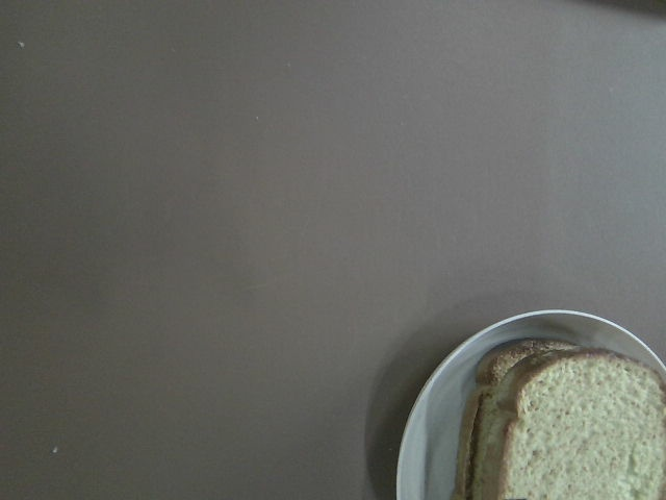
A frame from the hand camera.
How far away from the viewer does the spot at <464, 339> sit in cm?
32.1
How far away from the viewer does the spot at <603, 50> sit in cm?
35.1
How far away from the viewer does the spot at <660, 35> sit in cm?
36.0
